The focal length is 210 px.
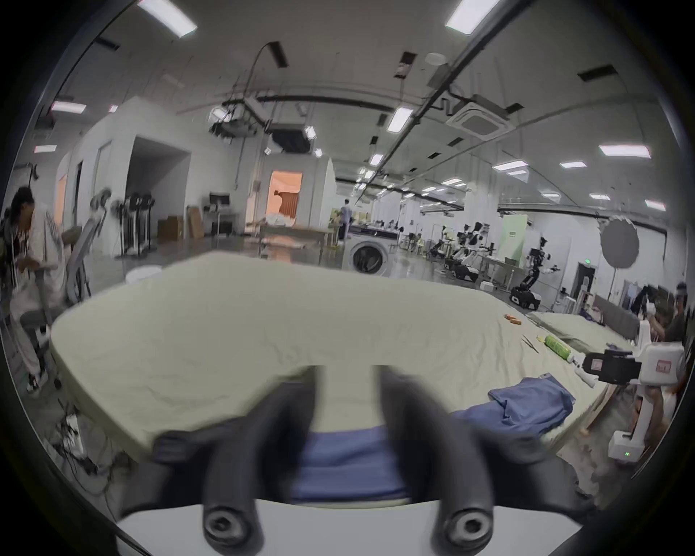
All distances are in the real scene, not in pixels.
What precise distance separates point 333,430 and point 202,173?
21.222 ft

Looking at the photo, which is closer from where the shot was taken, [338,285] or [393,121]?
[338,285]

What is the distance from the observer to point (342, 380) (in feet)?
1.243

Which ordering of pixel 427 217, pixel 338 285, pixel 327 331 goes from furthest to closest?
pixel 427 217, pixel 338 285, pixel 327 331

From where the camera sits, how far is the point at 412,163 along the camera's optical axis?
27.581ft

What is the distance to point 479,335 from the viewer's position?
64.7 centimetres

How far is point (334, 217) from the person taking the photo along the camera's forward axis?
7.496 metres

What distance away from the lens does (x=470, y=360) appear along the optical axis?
490 millimetres

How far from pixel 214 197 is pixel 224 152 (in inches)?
65.28

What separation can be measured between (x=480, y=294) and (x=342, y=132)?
9.404m

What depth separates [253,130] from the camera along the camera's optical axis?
4.928m

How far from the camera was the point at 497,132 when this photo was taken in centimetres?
255.6

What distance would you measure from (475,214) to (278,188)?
722.4 cm

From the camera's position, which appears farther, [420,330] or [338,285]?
[338,285]

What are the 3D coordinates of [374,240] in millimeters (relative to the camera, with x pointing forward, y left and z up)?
(2266, -296, 428)

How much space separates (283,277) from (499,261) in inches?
212.66

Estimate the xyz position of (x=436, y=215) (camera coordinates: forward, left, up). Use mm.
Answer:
(8163, -3843, 2716)

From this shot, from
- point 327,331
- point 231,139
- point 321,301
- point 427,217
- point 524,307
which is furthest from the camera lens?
point 427,217

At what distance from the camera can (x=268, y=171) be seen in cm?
630.4

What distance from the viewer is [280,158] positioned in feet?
20.379

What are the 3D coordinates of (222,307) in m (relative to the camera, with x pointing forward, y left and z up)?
(0.547, 0.384, -0.089)

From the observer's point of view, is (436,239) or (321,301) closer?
(321,301)

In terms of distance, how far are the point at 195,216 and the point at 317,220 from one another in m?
3.984
